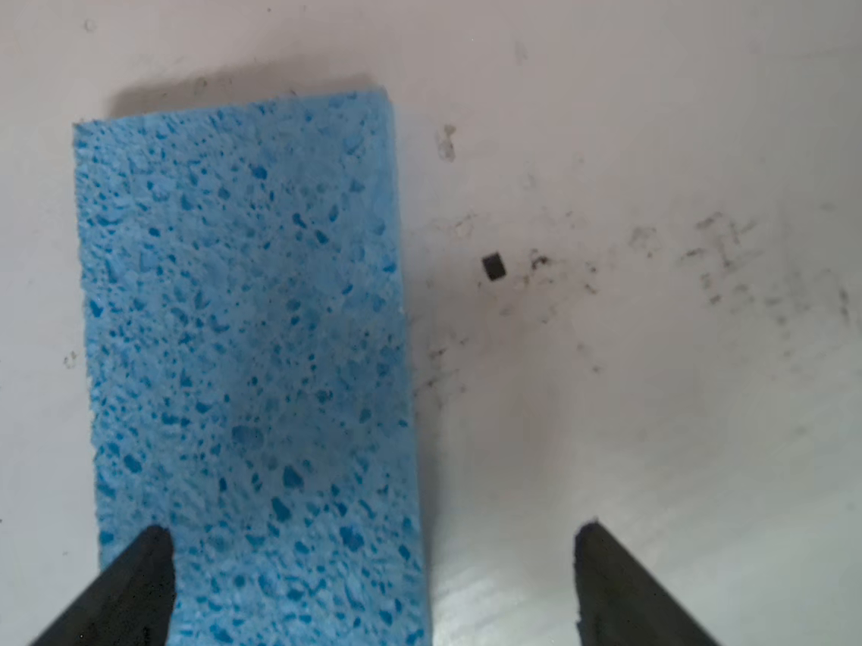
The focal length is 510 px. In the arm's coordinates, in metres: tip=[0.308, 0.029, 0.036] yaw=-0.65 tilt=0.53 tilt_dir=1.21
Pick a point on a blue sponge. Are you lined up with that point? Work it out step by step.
Blue sponge: pixel (238, 207)
Going straight down, the gripper lands at: (378, 523)
Offset right in the image ≈ -0.030 m
Offset up in the image ≈ 0.061 m
Image right, in the arm's axes = (cos(yaw), sin(yaw)) = (cos(-0.65), sin(-0.65)) = (0.796, -0.605)
Image up, in the arm's axes = (-sin(yaw), cos(yaw)) = (0.605, 0.796)
Move = offset right * image right + offset up * image up = -0.030 * (0.796, -0.605) + 0.061 * (0.605, 0.796) = (0.013, 0.067) m
Target = tip + move = (0.308, 0.029) + (0.013, 0.067) = (0.321, 0.096) m
Distance to move = sqrt(0.013^2 + 0.067^2) = 0.068 m
Lined up (within 0.02 m)? 0.068 >= 0.02, so no
